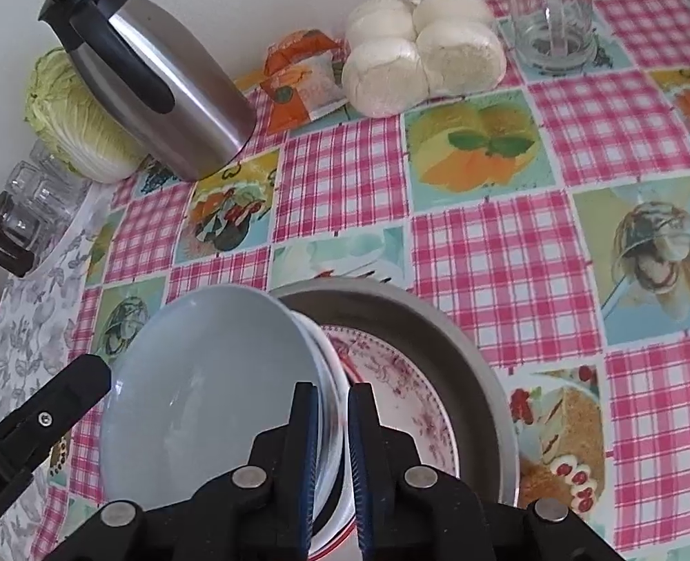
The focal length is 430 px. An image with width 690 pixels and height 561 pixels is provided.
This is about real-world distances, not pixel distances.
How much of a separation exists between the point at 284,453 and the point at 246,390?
0.274ft

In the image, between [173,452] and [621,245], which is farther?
[621,245]

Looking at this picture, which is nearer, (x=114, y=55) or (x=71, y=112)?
(x=114, y=55)

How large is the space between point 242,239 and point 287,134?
0.417 ft

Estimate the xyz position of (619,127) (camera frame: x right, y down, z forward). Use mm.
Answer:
(220, -122, 271)

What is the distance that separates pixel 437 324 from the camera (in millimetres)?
218

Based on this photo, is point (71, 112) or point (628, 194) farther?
point (71, 112)

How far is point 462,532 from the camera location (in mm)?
62

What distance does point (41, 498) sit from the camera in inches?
13.92

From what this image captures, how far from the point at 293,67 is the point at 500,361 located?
349 mm

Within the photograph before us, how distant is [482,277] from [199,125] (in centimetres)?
31.8

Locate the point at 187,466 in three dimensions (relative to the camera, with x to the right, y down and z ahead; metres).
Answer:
(-0.068, 0.081, 0.163)

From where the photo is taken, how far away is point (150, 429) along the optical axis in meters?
0.167

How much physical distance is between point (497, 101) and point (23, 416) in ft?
1.271

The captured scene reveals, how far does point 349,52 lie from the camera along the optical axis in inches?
14.08

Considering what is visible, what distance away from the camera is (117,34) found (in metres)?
0.262

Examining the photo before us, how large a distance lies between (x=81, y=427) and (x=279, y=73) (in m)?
0.441

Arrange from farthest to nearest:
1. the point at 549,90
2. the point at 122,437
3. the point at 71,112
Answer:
the point at 71,112 → the point at 549,90 → the point at 122,437

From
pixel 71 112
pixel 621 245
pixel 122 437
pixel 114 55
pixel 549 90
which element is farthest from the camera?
pixel 71 112

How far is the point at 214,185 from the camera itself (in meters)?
0.441

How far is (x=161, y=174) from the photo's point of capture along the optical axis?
503 mm

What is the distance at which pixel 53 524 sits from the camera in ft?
1.081

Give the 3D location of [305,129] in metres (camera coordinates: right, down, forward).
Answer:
(-0.040, -0.155, 0.414)
